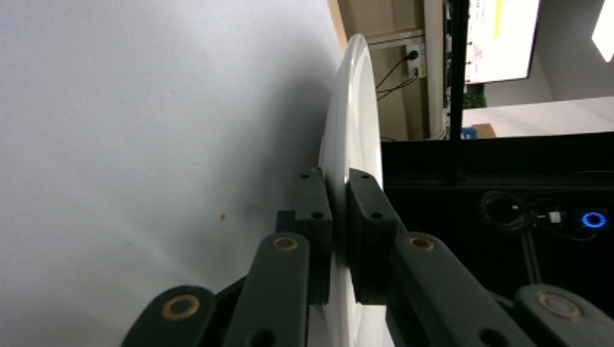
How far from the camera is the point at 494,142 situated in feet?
3.900

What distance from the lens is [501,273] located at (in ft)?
3.700

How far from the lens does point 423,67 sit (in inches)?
53.69

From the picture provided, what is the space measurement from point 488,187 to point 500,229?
0.563 ft

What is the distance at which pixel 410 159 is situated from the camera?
1360 mm

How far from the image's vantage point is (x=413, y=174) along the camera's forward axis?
138.2cm

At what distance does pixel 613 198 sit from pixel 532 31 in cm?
78.3

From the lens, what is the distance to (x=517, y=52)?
146.1 cm

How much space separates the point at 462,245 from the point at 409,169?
37.3cm

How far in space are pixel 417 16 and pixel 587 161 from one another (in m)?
0.820

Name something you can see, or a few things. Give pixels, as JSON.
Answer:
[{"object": "plate", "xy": [352, 109]}]

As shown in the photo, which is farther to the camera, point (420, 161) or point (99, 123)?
point (420, 161)

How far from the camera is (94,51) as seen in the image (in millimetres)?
75

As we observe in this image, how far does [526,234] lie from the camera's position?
113.8 cm

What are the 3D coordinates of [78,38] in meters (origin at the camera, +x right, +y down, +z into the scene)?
(-0.053, -0.031, 0.072)

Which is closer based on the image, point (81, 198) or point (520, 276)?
point (81, 198)

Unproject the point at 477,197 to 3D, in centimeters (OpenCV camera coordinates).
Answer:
(67.4, 9.3, 124.0)

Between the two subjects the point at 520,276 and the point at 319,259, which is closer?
the point at 319,259
